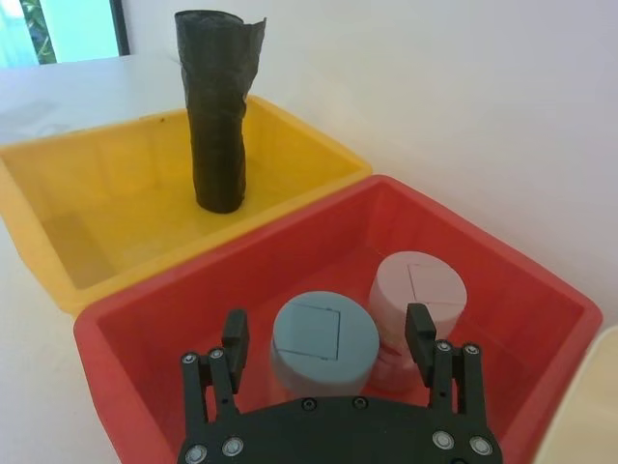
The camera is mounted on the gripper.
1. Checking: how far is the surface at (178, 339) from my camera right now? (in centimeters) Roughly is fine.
About 21cm
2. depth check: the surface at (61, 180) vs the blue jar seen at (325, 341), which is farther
The surface at (61, 180)
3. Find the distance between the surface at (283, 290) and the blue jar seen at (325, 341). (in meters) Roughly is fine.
About 0.11m
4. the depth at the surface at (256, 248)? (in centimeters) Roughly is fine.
About 22cm
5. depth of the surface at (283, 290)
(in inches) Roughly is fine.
About 10in
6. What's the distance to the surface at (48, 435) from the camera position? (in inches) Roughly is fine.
About 7in
